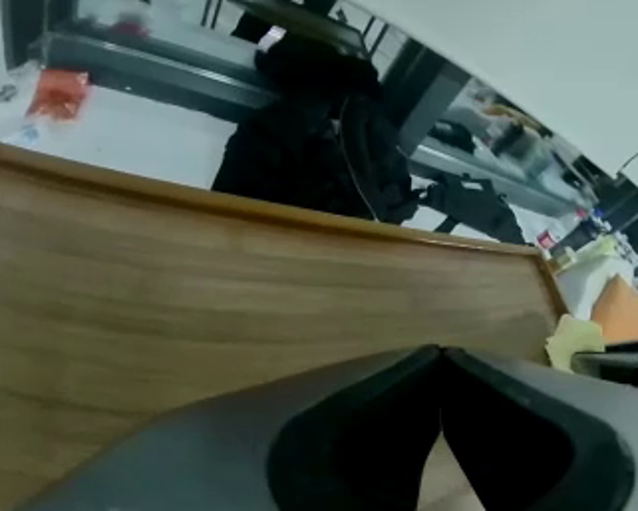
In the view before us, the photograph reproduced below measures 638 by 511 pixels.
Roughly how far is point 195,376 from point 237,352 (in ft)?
0.091

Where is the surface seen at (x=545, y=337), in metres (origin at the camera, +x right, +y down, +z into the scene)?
(0.247, 0.106, 0.277)

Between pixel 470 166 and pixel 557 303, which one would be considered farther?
pixel 470 166

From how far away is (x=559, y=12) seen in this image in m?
0.318

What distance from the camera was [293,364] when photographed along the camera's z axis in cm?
19.9

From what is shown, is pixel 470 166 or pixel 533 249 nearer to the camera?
pixel 533 249

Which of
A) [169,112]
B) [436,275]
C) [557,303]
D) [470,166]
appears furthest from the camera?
[470,166]

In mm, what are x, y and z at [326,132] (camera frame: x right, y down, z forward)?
(6, -238, 568)

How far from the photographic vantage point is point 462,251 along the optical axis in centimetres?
29.7

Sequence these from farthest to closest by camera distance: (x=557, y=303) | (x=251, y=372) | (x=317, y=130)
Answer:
(x=317, y=130), (x=557, y=303), (x=251, y=372)

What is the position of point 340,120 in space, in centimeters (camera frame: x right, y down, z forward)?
(3.3, -27.1, 57.9)

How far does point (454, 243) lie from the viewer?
0.948 ft

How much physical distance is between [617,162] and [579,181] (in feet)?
3.768

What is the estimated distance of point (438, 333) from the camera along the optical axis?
0.242 meters

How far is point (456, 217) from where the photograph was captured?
78.8cm

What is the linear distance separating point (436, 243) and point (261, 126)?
43.9 centimetres

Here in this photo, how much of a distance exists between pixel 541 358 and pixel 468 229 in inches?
24.12

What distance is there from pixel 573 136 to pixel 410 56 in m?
0.513

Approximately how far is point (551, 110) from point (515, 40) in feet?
0.784

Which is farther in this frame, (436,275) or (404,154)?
(404,154)

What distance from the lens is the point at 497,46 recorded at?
403mm

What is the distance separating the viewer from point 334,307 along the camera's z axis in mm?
226

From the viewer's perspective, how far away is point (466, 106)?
1161mm
